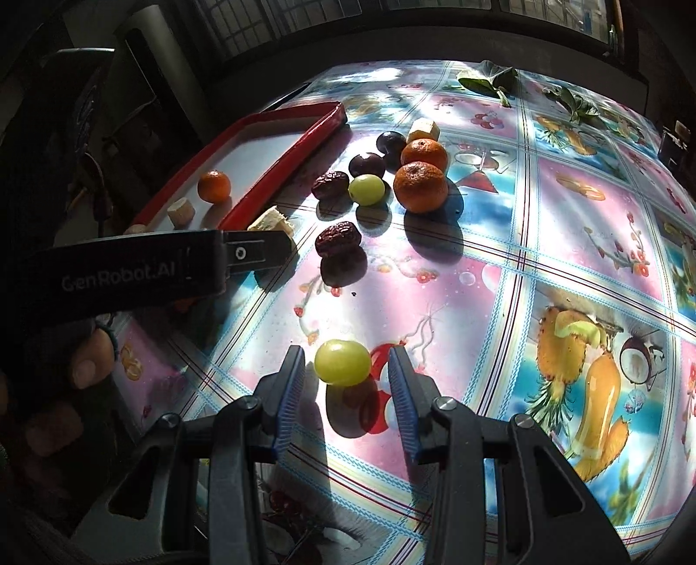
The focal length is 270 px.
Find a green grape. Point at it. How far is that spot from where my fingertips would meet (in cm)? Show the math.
Where the fingertips would meet: pixel (347, 360), depth ≈ 12.9 cm
Green grape: pixel (341, 362), depth ≈ 11.3 cm
Ahead = object depth - fingertip depth = 11.3 - 12.9 = -1.6 cm
Right of the fingertips ≈ -0.2 cm
Down from the fingertips ≈ -0.4 cm
Distance = √(ahead² + right² + down²) = √((-1.6)² + (-0.2)² + (-0.4)²) = 1.7 cm
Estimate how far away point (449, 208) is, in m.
0.173
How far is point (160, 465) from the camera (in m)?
0.045
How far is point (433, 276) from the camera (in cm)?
14.7
